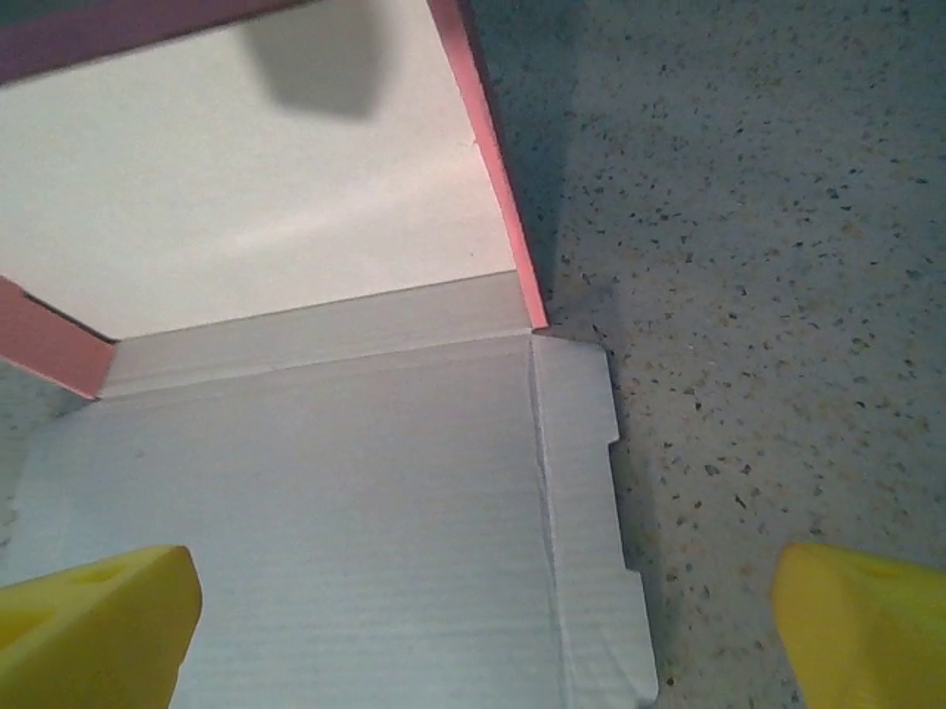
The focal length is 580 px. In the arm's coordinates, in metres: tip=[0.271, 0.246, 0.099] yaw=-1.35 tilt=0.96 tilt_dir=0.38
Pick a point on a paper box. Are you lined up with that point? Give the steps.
Paper box: pixel (257, 200)
Going straight down, the gripper lands at: (550, 613)
Offset right in the image ≈ -0.079 m
Offset up in the image ≈ 0.122 m
Image right, in the arm's axes = (cos(yaw), sin(yaw)) = (cos(-1.35), sin(-1.35)) = (0.219, -0.976)
Image up, in the arm's axes = (-sin(yaw), cos(yaw)) = (0.976, 0.219)
Move = offset right × image right + offset up × image up = -0.079 × (0.219, -0.976) + 0.122 × (0.976, 0.219) = (0.102, 0.104) m
Target = tip + move = (0.271, 0.246) + (0.102, 0.104) = (0.373, 0.350) m
Length of the move = √(0.102² + 0.104²) = 0.146 m
Lined up (within 0.02 m)? 0.146 ≥ 0.02, so no
